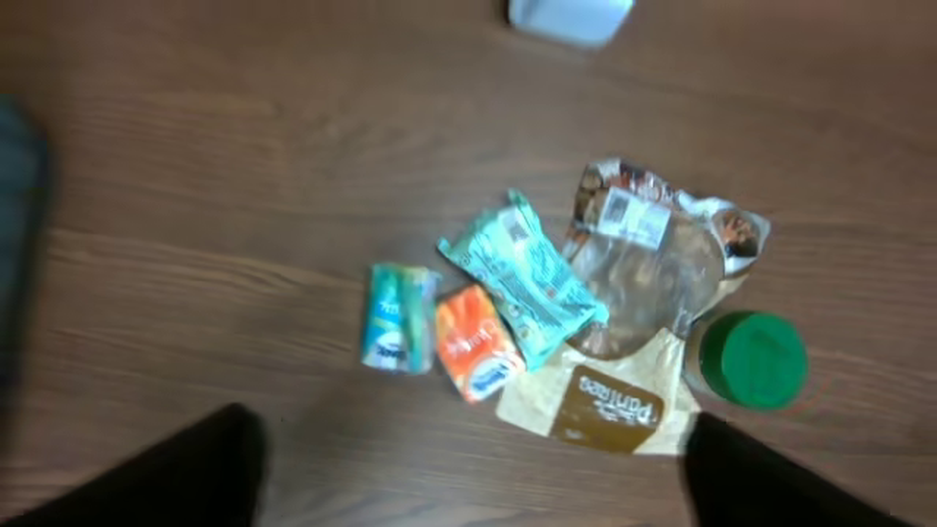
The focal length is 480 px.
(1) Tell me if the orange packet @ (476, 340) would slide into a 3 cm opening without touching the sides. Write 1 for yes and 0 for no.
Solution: 0
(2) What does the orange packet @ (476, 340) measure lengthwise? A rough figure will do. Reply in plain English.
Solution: I'd say 8 cm.
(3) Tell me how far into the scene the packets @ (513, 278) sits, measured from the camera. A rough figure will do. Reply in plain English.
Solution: It's 36 cm away.
